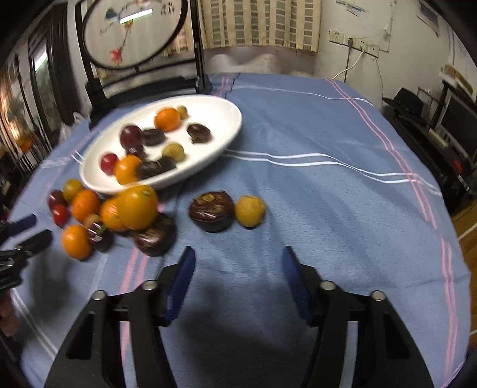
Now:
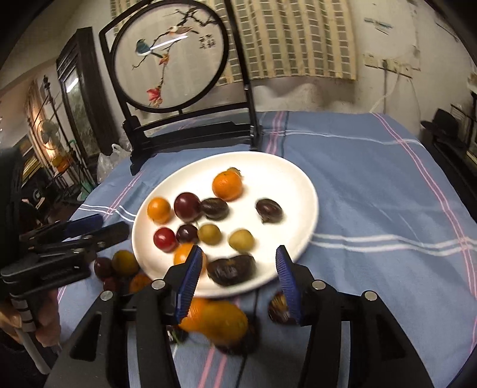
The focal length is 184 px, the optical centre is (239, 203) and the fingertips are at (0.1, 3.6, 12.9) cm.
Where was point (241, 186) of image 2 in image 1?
[178, 119]
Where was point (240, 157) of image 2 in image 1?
[182, 100]
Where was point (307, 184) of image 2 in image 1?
[236, 113]
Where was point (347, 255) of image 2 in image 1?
[272, 167]
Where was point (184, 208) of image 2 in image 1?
[127, 137]
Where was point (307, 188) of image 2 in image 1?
[236, 116]
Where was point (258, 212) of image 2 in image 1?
[188, 133]
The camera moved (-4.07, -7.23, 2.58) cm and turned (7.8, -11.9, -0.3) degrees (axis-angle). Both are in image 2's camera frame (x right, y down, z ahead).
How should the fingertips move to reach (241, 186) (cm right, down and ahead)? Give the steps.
Same point in image 1: (178, 119)
Lens distortion: too large to triangulate
Estimated depth: about 26.5 cm
Right of the camera = (x - centre x) * depth / focal length = (241 - 239) * 26.5 / 184 = 0.3 cm
Down from the camera = (y - centre y) * depth / focal length = (186 - 203) * 26.5 / 184 = -2.4 cm
From the fingertips = (right, down, depth) - fingertips = (0.3, -2.4, 26.5) - (0.1, 3.6, 12.9) = (0.2, -6.0, 13.6) cm
Would the fingertips close on that exact spot? no
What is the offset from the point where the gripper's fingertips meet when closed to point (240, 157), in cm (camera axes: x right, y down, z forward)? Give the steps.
Same point in image 1: (182, 100)
Lens distortion: too large to triangulate
Estimated depth: about 31.6 cm
Right of the camera = (x - centre x) * depth / focal length = (240 - 239) * 31.6 / 184 = 0.2 cm
Down from the camera = (y - centre y) * depth / focal length = (157 - 203) * 31.6 / 184 = -7.9 cm
From the fingertips = (right, down, depth) - fingertips = (0.2, -7.9, 31.6) - (0.1, 3.6, 12.9) = (0.1, -11.5, 18.7) cm
Would the fingertips close on that exact spot? no
